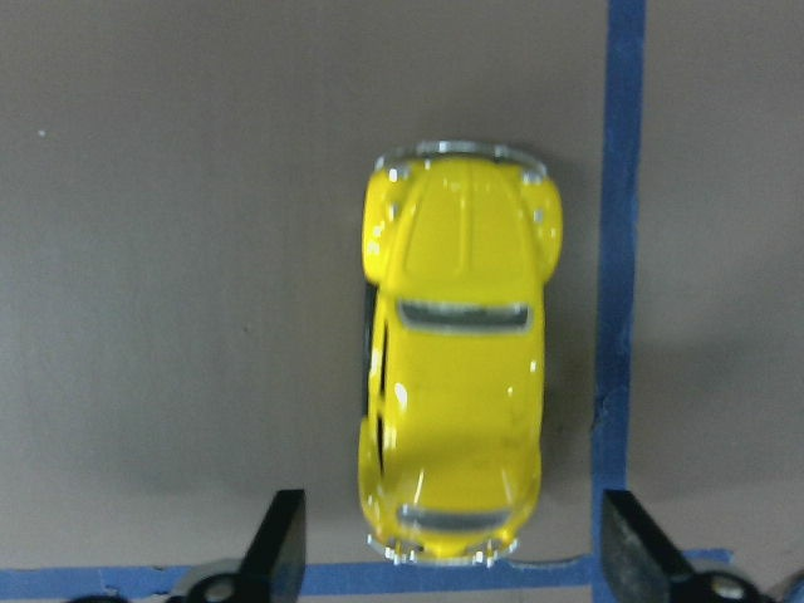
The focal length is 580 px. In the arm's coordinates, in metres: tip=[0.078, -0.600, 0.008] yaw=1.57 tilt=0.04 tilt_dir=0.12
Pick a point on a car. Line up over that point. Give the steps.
Car: pixel (461, 214)
Going straight down, the gripper lands at: (450, 512)
Gap right in the picture ≈ 0.002 m
Gap up in the picture ≈ 0.081 m
Picture right, in the arm's axes = (cos(yaw), sin(yaw)) = (cos(1.57), sin(1.57)) = (0.001, 1.000)
Picture up, in the arm's axes = (-sin(yaw), cos(yaw)) = (-1.000, 0.001)
Move = gap right × picture right + gap up × picture up = 0.002 × (0.001, 1.000) + 0.081 × (-1.000, 0.001) = (-0.081, 0.002) m
New position = tip + move = (0.078, -0.600) + (-0.081, 0.002) = (-0.003, -0.598) m
Distance to move = √((-0.081)² + 0.002²) = 0.081 m
Lined up to begin with (within 0.02 m)? 0.081 ≥ 0.02, so no
